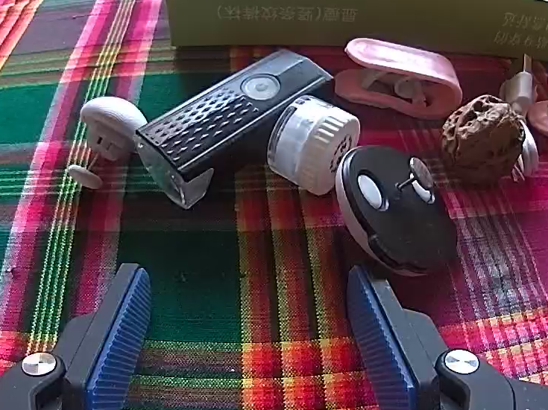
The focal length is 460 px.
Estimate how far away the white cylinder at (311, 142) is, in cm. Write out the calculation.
True size: about 2.6 cm
Edge pixels: (290, 182), (331, 105)
Size in pixels = sqrt((331 - 290)^2 + (182 - 105)^2) = 87 px
Depth = focal length * true size / size in pixels = 460 * 2.6 / 87 = 13.7 cm
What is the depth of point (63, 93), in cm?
18.6
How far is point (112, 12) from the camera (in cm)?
23.0
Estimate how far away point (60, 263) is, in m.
0.132
